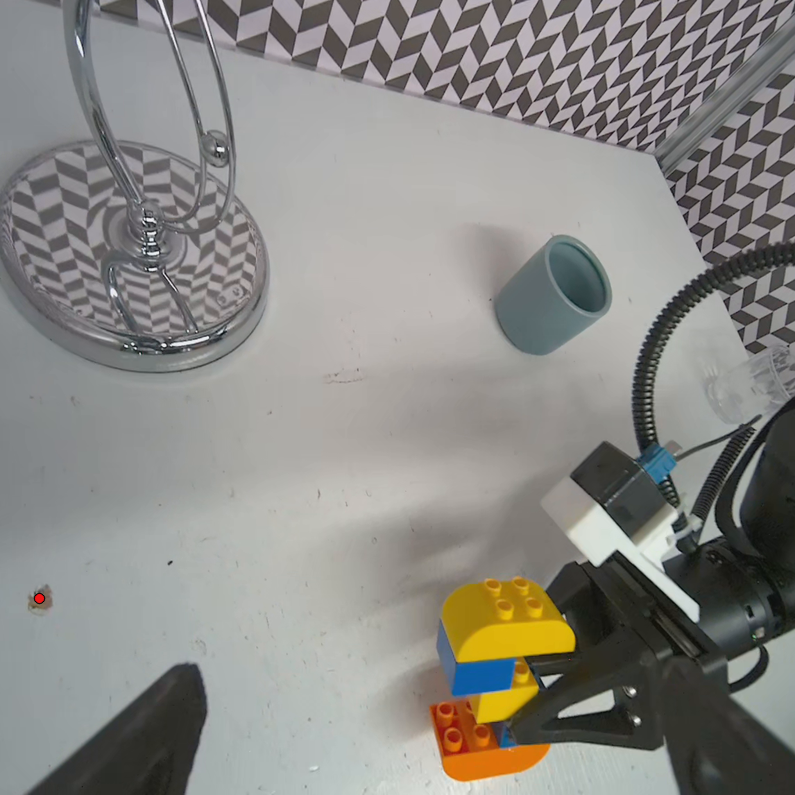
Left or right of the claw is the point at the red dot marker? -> left
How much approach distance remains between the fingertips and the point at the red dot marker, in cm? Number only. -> 10.0
